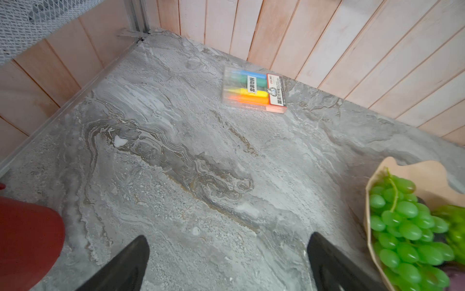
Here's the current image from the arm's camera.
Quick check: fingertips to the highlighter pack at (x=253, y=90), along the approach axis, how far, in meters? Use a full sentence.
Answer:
For the fingertips to be even with the highlighter pack at (x=253, y=90), the arm must advance 0.291 meters.
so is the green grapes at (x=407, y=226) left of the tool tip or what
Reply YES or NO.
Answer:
NO
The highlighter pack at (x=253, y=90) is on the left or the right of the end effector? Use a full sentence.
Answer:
The side of the gripper that the highlighter pack at (x=253, y=90) is on is the right.
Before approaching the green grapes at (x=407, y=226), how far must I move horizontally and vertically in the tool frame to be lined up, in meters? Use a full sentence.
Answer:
The sideways and vertical offset from the gripper's axis to the green grapes at (x=407, y=226) is 0.212 meters to the right and 0.075 meters down.
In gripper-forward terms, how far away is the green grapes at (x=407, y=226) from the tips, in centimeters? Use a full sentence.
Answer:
Depth-wise, along the approach, the green grapes at (x=407, y=226) lies in front of the fingers by 7.0 centimeters.
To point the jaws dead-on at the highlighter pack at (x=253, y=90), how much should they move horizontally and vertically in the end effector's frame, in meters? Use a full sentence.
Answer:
The in-plane displacement from the gripper axis to the highlighter pack at (x=253, y=90) amounts to 0.053 meters to the right and 0.036 meters up.
